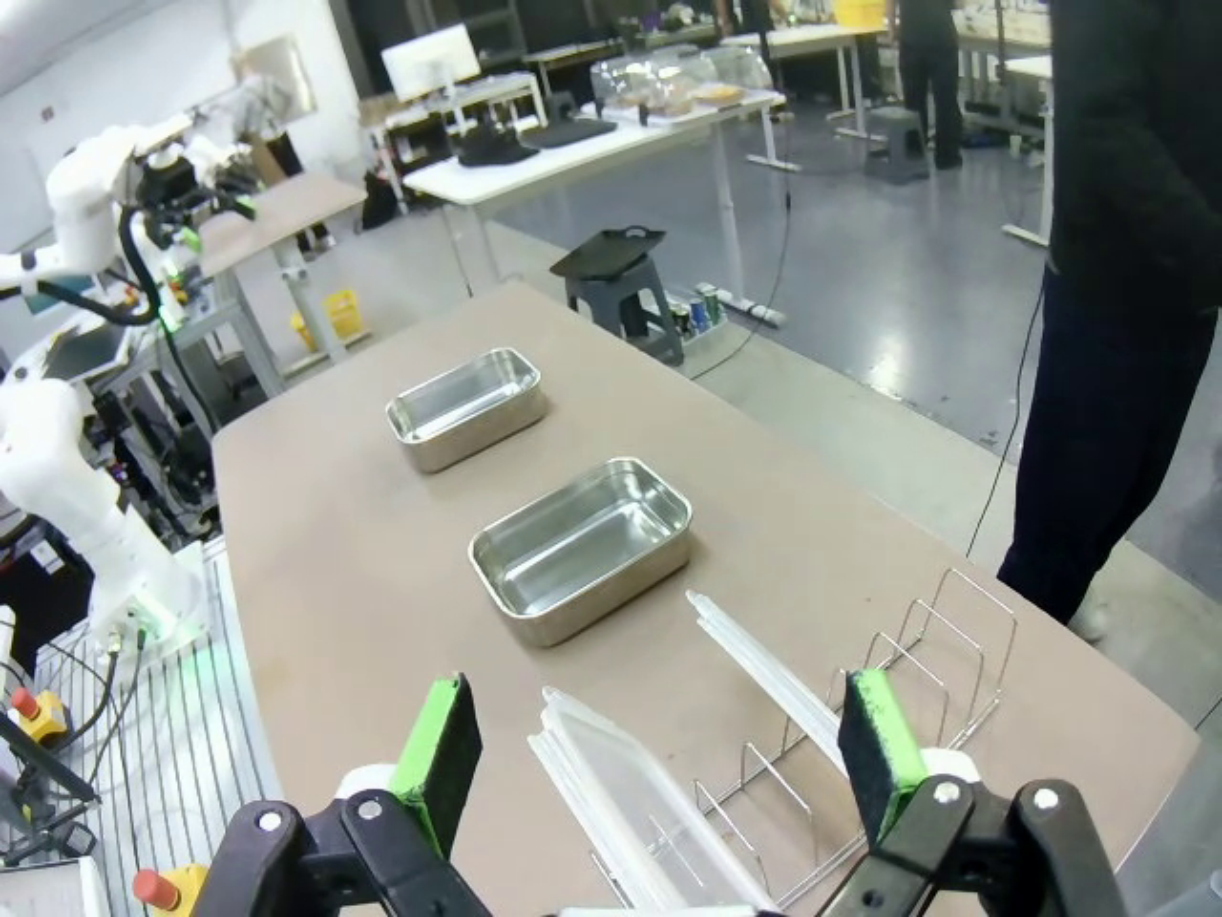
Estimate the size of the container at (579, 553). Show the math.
Actual span: about 19.0 cm
Opposite edges: (496, 601), (679, 494)
Apparent span = sqrt((679 - 496)^2 + (601 - 494)^2) = 212 px
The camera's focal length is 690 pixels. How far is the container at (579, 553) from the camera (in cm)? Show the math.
Depth = focal length * actual span / apparent span = 690 * 19.0 / 212 = 61.8 cm
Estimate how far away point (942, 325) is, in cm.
241.7
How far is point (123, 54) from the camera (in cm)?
363.3
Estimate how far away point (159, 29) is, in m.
3.699
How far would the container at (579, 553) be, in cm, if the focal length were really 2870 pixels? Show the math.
Depth = focal length * actual span / apparent span = 2870 * 19.0 / 212 = 257.2 cm
